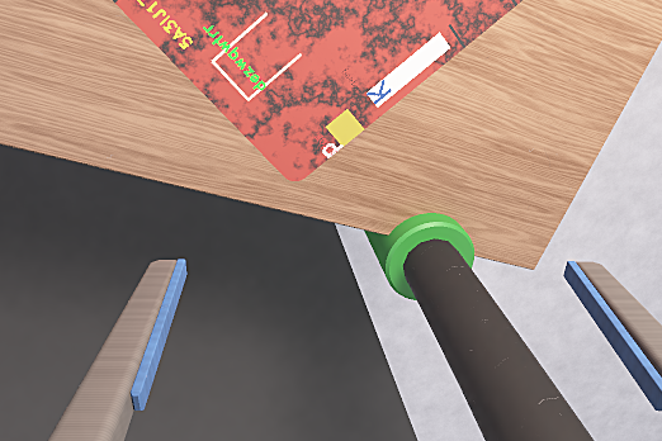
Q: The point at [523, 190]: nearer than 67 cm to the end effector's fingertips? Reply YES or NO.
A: YES
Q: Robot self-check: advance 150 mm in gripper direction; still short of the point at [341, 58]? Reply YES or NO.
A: YES
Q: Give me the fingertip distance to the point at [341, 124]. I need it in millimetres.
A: The fingertips are 342 mm from the point at [341, 124].
